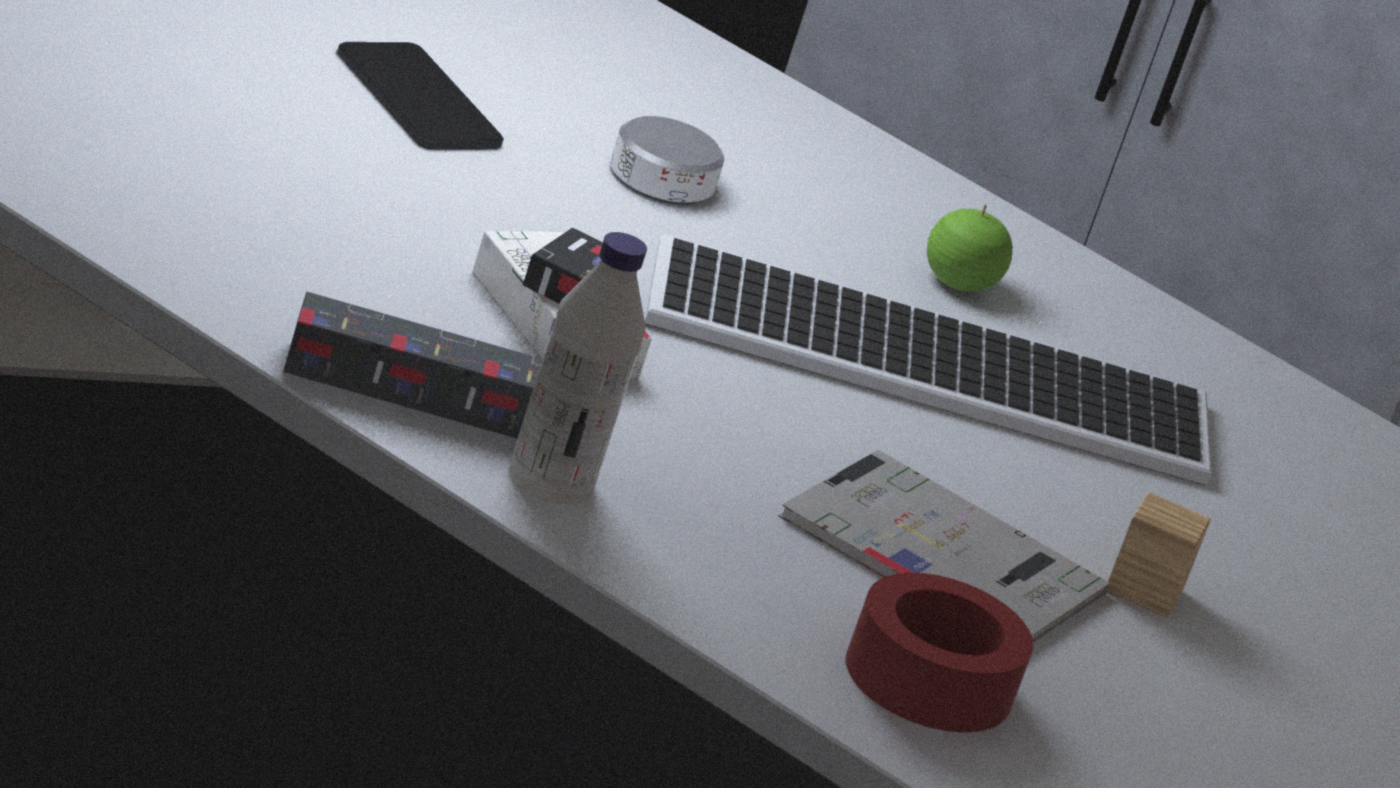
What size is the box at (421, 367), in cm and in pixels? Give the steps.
Actual span ≈ 16.8 cm
Opposite edges: (294, 331), (529, 398)
Span in pixels = √((529 − 294)² + (398 − 331)²) = 244 px
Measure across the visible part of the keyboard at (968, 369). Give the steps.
Actual span ≈ 43.4 cm
Opposite edges: (652, 278), (1208, 439)
Span in pixels = √((1208 − 652)² + (439 − 278)²) = 579 px
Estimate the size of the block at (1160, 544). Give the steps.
Actual span ≈ 7.6 cm
Opposite edges: (1137, 604), (1177, 504)
Span in pixels = √((1177 − 1137)² + (604 − 504)²) = 108 px
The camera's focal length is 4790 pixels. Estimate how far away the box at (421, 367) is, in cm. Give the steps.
Distance = focal length × actual span / span in pixels = 4790 × 16.8 / 244 = 329.8 cm
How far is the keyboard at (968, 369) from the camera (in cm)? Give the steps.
Distance = focal length × actual span / span in pixels = 4790 × 43.4 / 579 = 359.0 cm
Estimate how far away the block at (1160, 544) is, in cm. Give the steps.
Distance = focal length × actual span / span in pixels = 4790 × 7.6 / 108 = 337.1 cm
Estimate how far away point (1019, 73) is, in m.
4.726
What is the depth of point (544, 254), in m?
3.428
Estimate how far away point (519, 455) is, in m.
3.257
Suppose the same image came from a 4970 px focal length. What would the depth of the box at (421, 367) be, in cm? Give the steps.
Distance = focal length × actual span / span in pixels = 4970 × 16.8 / 244 = 342.2 cm
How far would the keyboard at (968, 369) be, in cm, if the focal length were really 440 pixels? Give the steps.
Distance = focal length × actual span / span in pixels = 440 × 43.4 / 579 = 33.0 cm
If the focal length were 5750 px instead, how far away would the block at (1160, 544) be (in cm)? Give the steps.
Distance = focal length × actual span / span in pixels = 5750 × 7.6 / 108 = 404.6 cm
